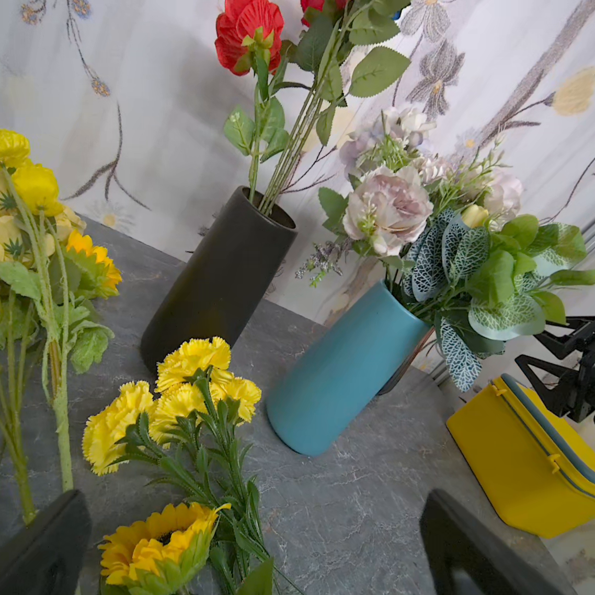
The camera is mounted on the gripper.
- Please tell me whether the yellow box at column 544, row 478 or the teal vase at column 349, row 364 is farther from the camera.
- The yellow box.
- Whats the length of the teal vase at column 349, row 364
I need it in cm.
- 20.0 centimeters.
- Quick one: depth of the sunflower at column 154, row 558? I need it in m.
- 0.218 meters.
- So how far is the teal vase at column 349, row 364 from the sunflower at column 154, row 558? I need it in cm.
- 24.4 centimeters.
